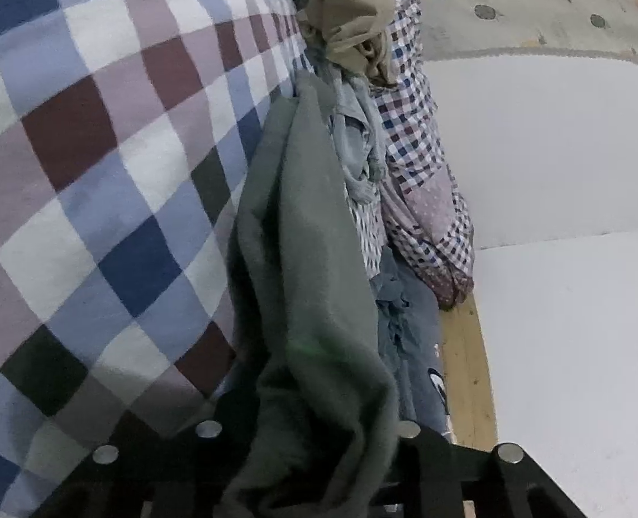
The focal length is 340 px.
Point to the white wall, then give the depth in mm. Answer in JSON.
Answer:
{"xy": [590, 279], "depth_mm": 1416}

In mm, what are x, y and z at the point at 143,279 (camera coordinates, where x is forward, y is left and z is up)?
(102, 57, -6)

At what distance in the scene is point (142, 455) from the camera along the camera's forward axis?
0.07 meters

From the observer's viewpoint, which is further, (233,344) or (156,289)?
(233,344)

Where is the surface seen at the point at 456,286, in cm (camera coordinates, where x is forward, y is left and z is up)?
(135.3, -57.4, -11.0)

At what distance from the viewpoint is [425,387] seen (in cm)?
95.5

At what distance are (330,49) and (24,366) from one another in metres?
0.43

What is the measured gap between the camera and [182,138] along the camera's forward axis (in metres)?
0.11

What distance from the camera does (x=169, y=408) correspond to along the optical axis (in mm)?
117

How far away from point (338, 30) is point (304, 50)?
0.05m

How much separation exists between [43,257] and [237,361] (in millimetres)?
94

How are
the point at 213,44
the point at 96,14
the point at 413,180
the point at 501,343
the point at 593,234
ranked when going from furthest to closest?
the point at 593,234 > the point at 501,343 > the point at 413,180 > the point at 213,44 > the point at 96,14

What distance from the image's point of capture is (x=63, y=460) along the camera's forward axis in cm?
7.9

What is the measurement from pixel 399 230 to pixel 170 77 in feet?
3.67

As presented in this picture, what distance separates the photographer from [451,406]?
3.841ft

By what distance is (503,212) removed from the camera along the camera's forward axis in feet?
5.27

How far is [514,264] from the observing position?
164.6 cm

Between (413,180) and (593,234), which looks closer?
(413,180)
